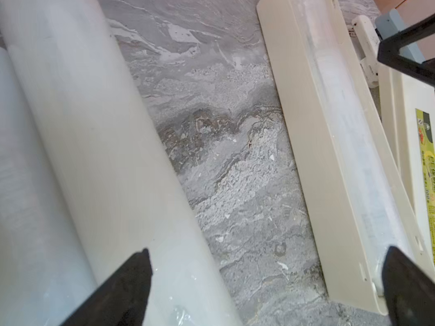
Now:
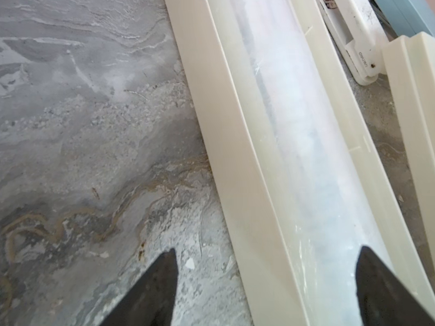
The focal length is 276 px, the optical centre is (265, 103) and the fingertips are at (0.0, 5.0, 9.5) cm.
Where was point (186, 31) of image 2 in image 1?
[274, 38]
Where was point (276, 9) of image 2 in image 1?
[327, 30]
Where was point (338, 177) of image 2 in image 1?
[357, 126]
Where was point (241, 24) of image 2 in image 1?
[307, 36]
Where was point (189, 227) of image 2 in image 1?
[271, 139]
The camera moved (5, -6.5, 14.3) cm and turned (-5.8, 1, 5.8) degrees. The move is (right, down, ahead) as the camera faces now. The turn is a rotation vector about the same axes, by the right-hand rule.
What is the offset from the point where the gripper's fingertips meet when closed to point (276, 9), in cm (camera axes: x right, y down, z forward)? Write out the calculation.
Match in image 1: (327, 30)
Lens distortion: small
Without the rotation = (327, 30) rotated by (5.8, -1, -5.8) degrees = (315, -6)
Disparity in x = 315 - 276 = 39 px
Pixels from centre = 315 - 265 = 50 px
Depth = (focal length * move right - pixels from centre * move ahead) / disparity = (276 * 5 - 50 * 14.3) / 39 = (1380 - 715) / 39 = 665 / 39 = 17.1 cm
Right of the camera: about 0.7 cm
Down from the camera: about -5.5 cm
From the fingertips = (right, down, depth) - fingertips = (0.7, -5.5, 17.1) - (0.0, 5.0, 9.5) = (0.7, -10.5, 7.6) cm
Between the fingers? no
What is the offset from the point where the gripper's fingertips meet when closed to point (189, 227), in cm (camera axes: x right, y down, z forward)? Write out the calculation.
Match in image 1: (271, 139)
Lens distortion: small
Without the rotation = (271, 139) rotated by (5.8, -1, -5.8) degrees = (268, 110)
Disparity in y = 110 - 227 = -117 px
Pixels from centre = 110 - 103 = 7 px
Depth = (focal length * move down - pixels from centre * move ahead) / disparity = (276 * (-6.5) - 7 * 14.3) / (-117) = (-1794 - 100.1) / (-117) = -1894.1 / (-117) = 16.2 cm
Right of the camera: about -4.5 cm
Down from the camera: about 6.8 cm
From the fingertips = (right, down, depth) - fingertips = (-4.5, 6.8, 16.2) - (0.0, 5.0, 9.5) = (-4.5, 1.8, 6.7) cm
Between the fingers? no
